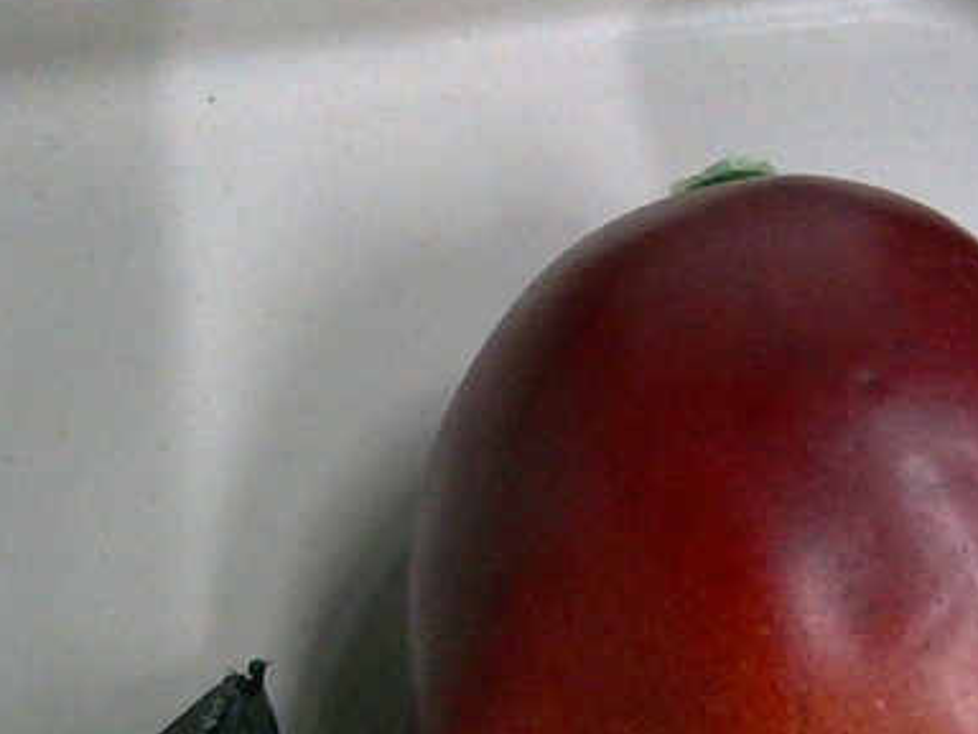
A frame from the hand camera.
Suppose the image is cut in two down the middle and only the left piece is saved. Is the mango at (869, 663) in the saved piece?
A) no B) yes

A

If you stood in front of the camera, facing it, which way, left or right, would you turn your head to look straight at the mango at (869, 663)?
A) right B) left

B

